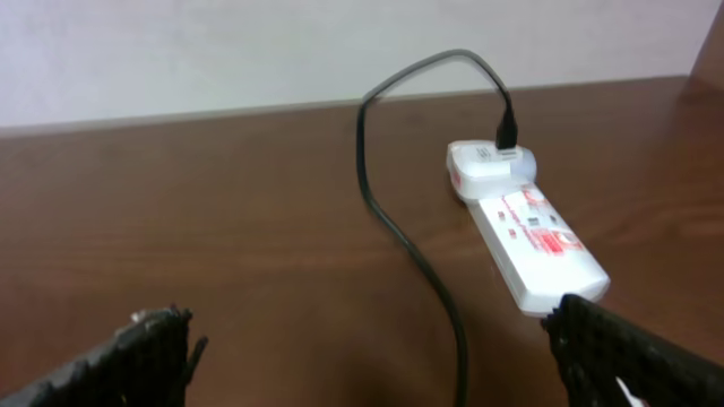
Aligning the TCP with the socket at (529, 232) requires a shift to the right.
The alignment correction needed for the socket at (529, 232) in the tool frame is 13.2cm to the right and 6.8cm down.
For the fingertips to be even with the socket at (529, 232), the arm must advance 17.8cm.
